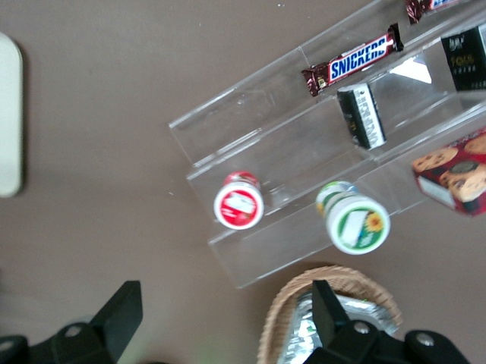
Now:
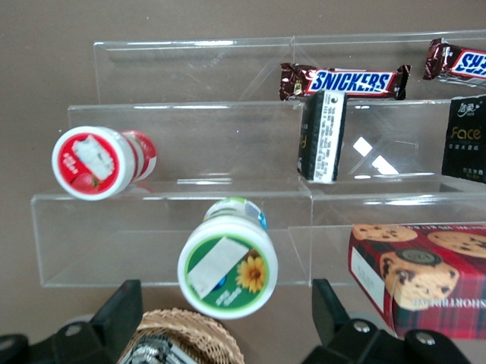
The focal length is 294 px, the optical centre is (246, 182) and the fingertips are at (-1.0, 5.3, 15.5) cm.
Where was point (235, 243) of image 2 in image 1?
[358, 211]
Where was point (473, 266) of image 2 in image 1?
out of view
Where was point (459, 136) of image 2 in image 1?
[458, 63]
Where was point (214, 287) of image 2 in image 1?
[358, 237]
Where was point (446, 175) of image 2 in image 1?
[461, 91]
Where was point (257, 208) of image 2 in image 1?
[346, 182]
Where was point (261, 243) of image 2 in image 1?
[371, 205]
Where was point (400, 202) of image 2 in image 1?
[437, 132]
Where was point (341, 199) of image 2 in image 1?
[395, 149]
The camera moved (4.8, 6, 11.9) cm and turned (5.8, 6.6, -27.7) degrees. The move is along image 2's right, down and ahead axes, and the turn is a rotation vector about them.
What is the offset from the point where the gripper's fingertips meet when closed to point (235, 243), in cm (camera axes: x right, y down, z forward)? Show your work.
In image 1: (358, 211)
Lens distortion: small
Without the rotation = (358, 211) rotated by (-5.8, -6.6, 27.7) degrees = (291, 280)
Shift in x = 291 - 235 = 56 px
Pixels from centre = 291 - 246 = 45 px
Depth = (focal length * move right - pixels from centre * move ahead) / shift = (294 * 4.8 - 45 * 11.9) / 56 = (1411.2 - 535.5) / 56 = 875.7 / 56 = 15.6 cm
Right of the camera = (x - centre x) * depth / focal length = (235 - 246) * 15.6 / 294 = -0.6 cm
Down from the camera = (y - centre y) * depth / focal length = (243 - 182) * 15.6 / 294 = 3.2 cm
From the fingertips = (right, down, depth) - fingertips = (-0.6, 3.2, 15.6) - (-1.0, 5.3, 15.5) = (0.4, -2.1, 0.1) cm
Would closing now pinch that exact spot? no
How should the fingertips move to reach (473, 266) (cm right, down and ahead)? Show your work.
In image 1: out of view, so can't triangulate
Depth by eye ≈ 16.3 cm
Right of the camera ≈ 12.8 cm
Down from the camera ≈ 4.7 cm
From the fingertips = (right, down, depth) - fingertips = (12.8, 4.7, 16.3) - (-1.0, 5.3, 15.5) = (13.8, -0.6, 0.8) cm
Would closing now pinch that exact spot? no
